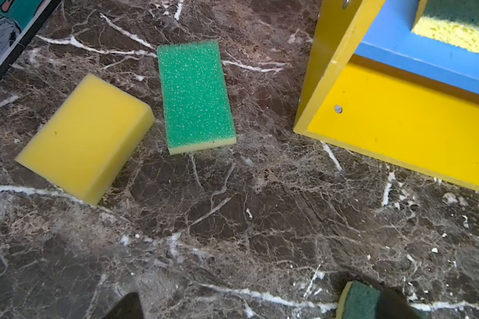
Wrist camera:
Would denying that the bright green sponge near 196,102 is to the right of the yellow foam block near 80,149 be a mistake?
Yes.
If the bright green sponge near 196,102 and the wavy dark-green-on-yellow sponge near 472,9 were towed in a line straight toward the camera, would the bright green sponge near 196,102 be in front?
No.
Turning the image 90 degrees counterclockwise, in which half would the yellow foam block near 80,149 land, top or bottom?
Bottom.
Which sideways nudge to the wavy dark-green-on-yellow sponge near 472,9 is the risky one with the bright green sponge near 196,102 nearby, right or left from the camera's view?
Left.
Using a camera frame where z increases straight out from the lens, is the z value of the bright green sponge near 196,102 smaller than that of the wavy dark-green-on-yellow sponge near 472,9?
No.
